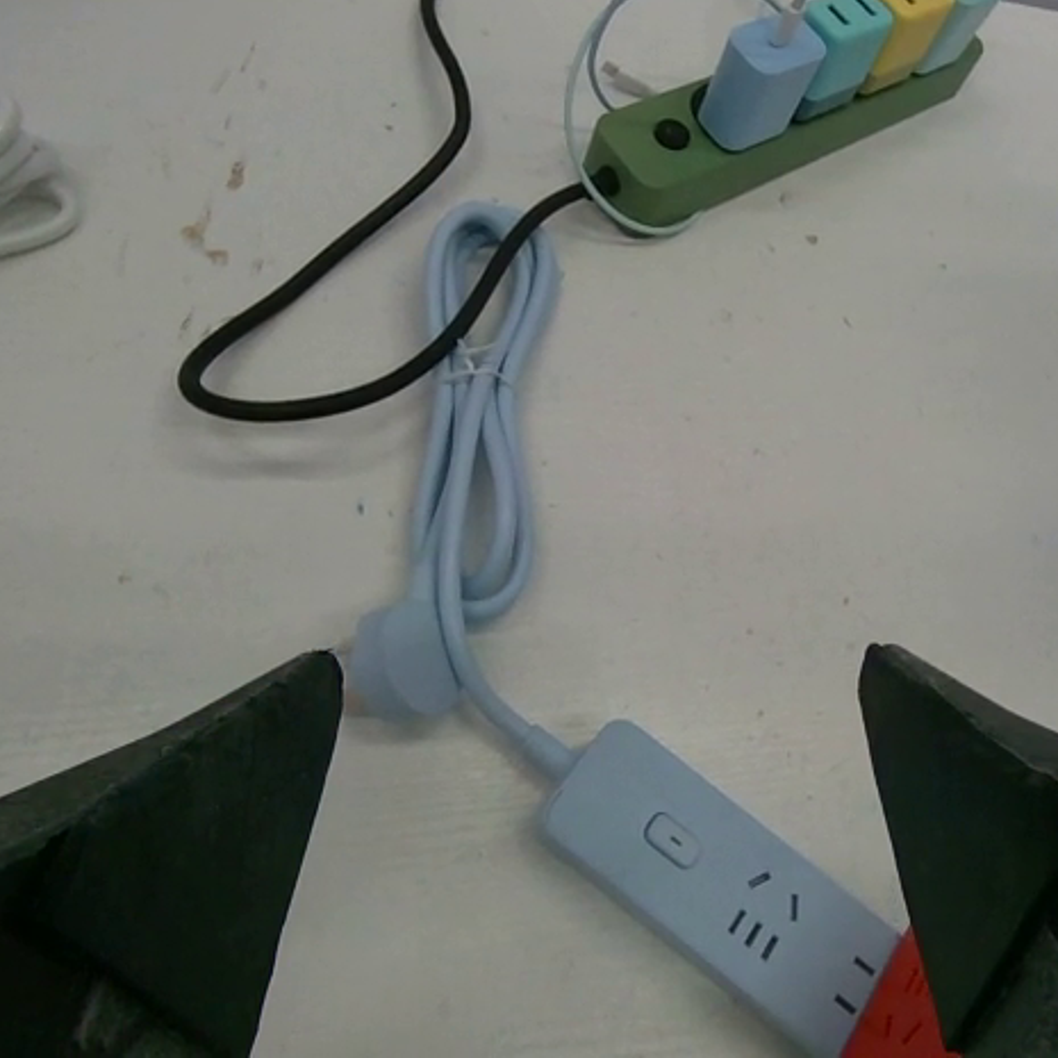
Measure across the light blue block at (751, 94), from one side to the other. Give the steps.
Real size ≈ 4.6 cm
Opposite edges: (723, 148), (777, 45)
Size in the image = sqrt((777 - 723)^2 + (148 - 45)^2) = 116 px
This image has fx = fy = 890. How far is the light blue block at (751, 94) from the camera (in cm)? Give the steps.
Depth = focal length * real size / size in the image = 890 * 4.6 / 116 = 35.3 cm
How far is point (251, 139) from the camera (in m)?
0.364
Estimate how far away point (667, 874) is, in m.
0.266
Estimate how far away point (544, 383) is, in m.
0.354
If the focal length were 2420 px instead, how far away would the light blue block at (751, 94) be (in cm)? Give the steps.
Depth = focal length * real size / size in the image = 2420 * 4.6 / 116 = 96.0 cm
